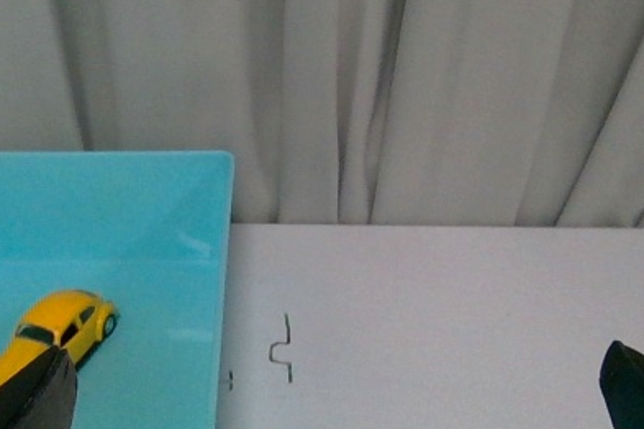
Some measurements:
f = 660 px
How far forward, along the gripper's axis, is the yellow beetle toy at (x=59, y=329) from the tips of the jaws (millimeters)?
239 millimeters

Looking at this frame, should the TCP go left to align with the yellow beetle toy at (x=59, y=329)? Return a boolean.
true

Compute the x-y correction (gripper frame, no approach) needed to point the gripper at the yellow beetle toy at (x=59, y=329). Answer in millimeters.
left by 139 millimeters, down by 196 millimeters

